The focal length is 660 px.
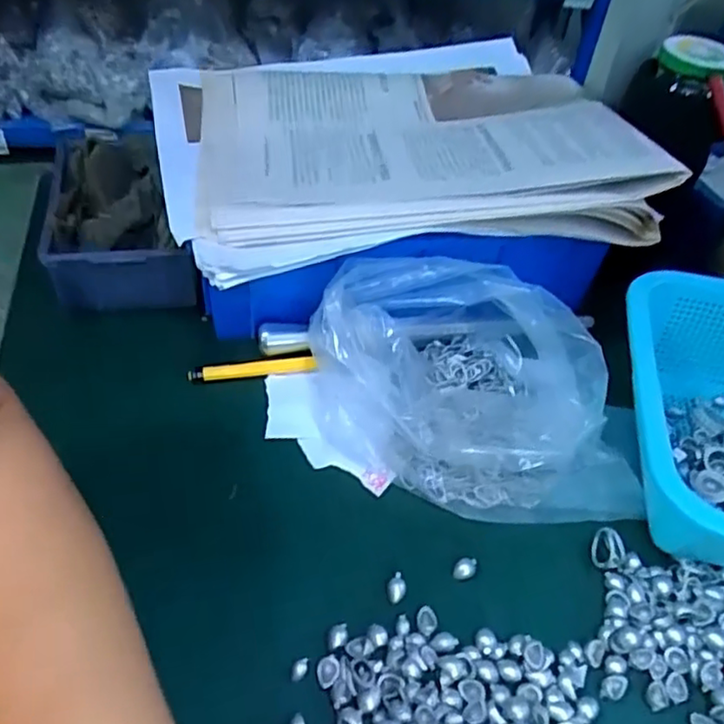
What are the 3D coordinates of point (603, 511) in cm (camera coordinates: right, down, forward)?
(13.7, 8.5, 37.2)

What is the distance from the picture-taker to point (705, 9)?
5.151 feet

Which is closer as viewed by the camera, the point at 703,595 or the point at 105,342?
the point at 703,595

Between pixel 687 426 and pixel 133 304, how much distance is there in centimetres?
36.8

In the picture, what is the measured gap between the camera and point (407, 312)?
0.408 metres

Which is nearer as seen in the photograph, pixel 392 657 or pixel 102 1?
pixel 392 657

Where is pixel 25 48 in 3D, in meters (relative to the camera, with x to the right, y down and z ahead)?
(-1.239, -1.156, 2.422)

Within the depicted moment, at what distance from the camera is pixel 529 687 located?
0.300 m

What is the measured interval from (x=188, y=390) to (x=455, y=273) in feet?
0.587

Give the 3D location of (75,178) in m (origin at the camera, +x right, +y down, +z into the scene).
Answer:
(-0.214, -0.137, 0.490)

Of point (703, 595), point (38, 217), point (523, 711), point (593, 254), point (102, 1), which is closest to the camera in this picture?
point (523, 711)

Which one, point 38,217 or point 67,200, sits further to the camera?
point 67,200

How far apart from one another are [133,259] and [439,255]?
0.193 meters

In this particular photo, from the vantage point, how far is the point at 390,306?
15.82 inches

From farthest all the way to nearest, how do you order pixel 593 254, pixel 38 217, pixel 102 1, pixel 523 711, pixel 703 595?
pixel 102 1 → pixel 593 254 → pixel 38 217 → pixel 703 595 → pixel 523 711

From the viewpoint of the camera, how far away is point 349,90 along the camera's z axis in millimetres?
464

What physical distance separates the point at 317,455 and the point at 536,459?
0.409ft

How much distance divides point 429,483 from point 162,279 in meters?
0.217

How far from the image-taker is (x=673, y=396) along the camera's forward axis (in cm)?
42.4

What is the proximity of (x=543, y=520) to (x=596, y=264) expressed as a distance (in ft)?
0.613

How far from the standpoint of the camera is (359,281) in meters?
0.387

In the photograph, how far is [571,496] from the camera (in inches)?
14.64

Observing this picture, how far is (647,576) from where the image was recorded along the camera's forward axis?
0.341 meters
